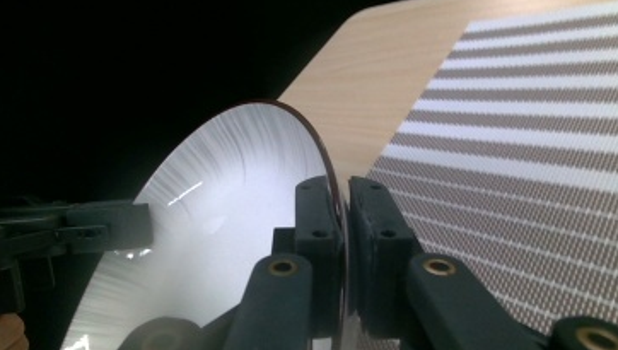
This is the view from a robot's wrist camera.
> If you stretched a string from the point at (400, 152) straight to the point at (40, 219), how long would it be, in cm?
about 20.9 cm
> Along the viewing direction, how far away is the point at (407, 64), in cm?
about 31.4 cm
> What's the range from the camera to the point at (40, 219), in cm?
about 18.4 cm
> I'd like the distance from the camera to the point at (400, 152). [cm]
about 24.6 cm
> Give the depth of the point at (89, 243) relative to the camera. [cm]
about 19.1 cm
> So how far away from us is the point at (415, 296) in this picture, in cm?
about 6.6 cm
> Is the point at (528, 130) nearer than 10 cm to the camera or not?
no
